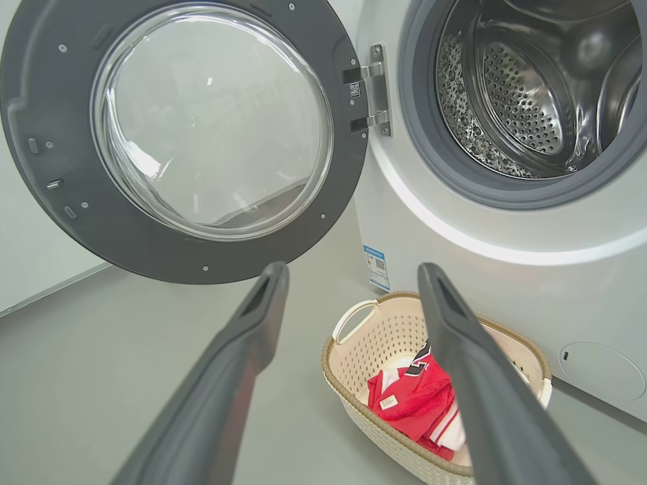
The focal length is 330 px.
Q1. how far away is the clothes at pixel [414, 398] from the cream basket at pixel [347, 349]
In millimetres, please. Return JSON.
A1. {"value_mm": 136}

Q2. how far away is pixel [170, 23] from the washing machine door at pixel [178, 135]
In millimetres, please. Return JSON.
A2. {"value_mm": 117}

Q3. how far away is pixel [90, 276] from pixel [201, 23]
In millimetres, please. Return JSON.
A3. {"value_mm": 1299}

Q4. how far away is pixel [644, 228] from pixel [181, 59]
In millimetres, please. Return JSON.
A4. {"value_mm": 557}

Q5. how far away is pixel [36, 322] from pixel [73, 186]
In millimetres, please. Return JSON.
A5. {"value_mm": 1004}

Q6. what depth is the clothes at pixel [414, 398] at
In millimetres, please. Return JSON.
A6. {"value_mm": 470}

